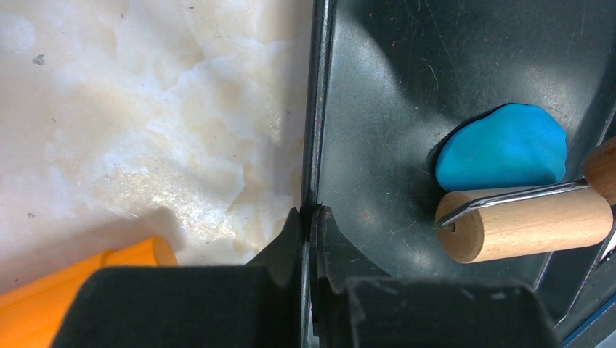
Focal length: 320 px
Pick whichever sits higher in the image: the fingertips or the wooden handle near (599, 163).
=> The wooden handle near (599, 163).
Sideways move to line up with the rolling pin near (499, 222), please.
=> Right: 9.6 centimetres.
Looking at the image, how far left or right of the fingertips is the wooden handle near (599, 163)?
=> Right: 12.3 centimetres.
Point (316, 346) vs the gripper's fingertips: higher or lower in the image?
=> Lower.
